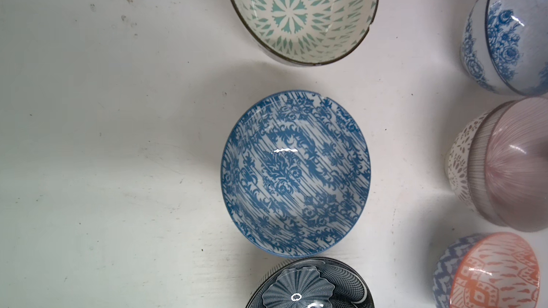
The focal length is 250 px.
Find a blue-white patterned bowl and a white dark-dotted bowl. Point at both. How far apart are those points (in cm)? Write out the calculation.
Blue-white patterned bowl: pixel (297, 166), depth ~ 23.4 cm
White dark-dotted bowl: pixel (306, 12), depth ~ 22.7 cm
Offset across the image ~ 13.3 cm
Depth offset = 23.4 - 22.7 = 0.7 cm
Total distance = sqrt(offset across the image**2 + depth offset**2) = sqrt(13.3**2 + 0.7**2) = 13.3 cm
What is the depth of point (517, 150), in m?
0.260
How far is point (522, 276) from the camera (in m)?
0.267
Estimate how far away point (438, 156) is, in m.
0.282
